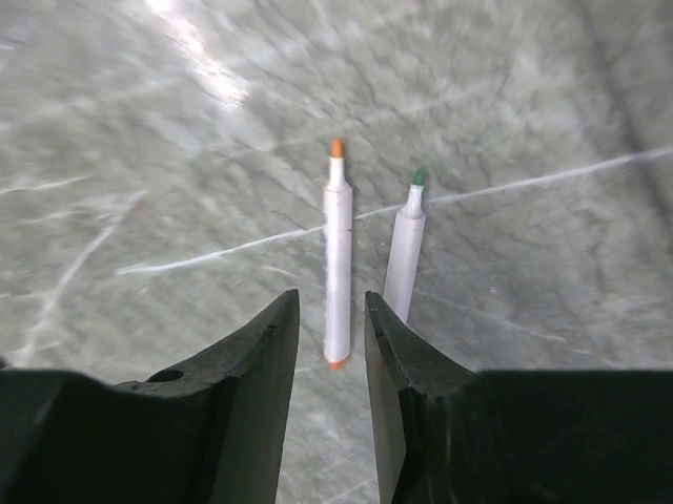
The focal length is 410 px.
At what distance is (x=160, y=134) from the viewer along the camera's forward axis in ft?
0.585

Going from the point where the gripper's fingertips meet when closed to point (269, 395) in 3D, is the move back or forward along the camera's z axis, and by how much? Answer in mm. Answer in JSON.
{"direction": "back", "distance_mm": 60}

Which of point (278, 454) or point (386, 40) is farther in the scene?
point (386, 40)

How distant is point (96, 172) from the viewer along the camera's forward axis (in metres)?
0.188

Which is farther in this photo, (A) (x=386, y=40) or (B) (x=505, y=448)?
(A) (x=386, y=40)

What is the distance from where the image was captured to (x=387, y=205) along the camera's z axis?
0.598 feet

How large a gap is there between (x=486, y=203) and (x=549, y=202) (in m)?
0.026

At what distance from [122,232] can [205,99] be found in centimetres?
7.9

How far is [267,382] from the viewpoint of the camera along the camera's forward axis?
3.47 inches

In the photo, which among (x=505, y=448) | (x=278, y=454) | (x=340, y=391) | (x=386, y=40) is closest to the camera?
(x=505, y=448)

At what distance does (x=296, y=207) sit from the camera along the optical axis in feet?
0.611

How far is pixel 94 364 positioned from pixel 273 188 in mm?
154

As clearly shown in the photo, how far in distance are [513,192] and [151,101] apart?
0.158 meters

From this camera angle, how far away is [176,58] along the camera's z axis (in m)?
0.165

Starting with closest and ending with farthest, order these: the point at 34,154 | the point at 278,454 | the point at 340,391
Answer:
the point at 278,454
the point at 34,154
the point at 340,391

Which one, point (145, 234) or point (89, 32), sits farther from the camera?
point (145, 234)

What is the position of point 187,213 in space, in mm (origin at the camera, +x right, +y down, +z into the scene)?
(-73, -17, 192)

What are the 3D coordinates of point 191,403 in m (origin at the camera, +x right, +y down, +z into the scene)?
(-0.017, 0.018, 0.047)

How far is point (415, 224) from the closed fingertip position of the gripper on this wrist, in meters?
0.052

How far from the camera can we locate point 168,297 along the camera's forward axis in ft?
0.693

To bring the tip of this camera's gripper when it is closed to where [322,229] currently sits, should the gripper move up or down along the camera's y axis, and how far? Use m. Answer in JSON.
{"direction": "up", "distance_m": 0.028}

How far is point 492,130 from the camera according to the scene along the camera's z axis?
0.166 metres

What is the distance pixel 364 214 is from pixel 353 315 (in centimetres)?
5.3

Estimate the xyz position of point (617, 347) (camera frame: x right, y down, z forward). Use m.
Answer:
(0.134, 0.048, 0.201)

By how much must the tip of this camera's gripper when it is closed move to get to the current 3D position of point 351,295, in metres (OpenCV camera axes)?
(0.009, 0.004, 0.053)

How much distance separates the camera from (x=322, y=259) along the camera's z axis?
0.195m

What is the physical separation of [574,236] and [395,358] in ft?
0.440
